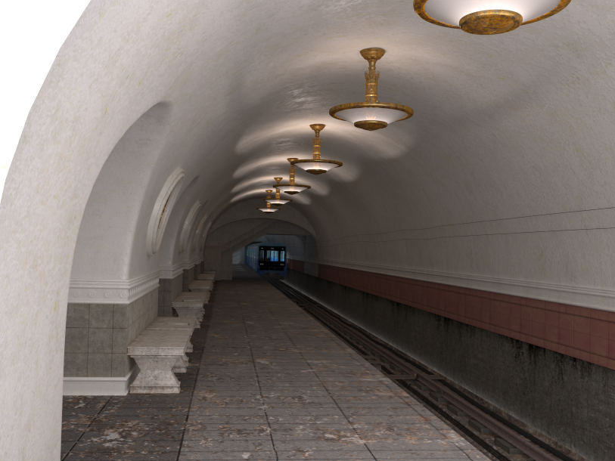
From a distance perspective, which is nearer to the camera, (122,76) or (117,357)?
(122,76)

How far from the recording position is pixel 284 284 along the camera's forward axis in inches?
1947

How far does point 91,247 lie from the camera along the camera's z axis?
7.13m

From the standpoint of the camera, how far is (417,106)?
10087mm

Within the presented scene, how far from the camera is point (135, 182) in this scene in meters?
6.98

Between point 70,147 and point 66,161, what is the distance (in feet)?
0.26

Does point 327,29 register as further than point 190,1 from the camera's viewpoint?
Yes

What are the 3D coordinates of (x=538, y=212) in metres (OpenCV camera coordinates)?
(3.25, -0.25, 9.45)

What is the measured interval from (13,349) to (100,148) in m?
1.56

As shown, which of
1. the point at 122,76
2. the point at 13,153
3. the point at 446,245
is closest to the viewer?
the point at 122,76

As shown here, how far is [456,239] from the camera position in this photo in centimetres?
1308

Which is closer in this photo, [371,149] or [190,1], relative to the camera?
[190,1]

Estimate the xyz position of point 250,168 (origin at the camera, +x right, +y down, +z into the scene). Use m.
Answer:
(-1.53, -1.66, 17.89)

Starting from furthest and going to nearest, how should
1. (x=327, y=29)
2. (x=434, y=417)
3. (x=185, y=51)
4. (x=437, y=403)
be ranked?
1. (x=437, y=403)
2. (x=327, y=29)
3. (x=434, y=417)
4. (x=185, y=51)

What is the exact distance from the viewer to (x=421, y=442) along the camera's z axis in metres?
5.66

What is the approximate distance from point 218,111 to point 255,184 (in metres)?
15.5

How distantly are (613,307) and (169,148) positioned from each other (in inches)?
213

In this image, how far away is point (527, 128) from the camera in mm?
8460

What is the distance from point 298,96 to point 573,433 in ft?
20.0

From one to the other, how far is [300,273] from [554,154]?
3355cm

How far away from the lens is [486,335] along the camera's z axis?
1194 cm

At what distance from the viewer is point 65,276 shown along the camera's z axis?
431cm

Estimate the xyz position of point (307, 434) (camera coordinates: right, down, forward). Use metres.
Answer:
(0.00, 1.77, 5.79)
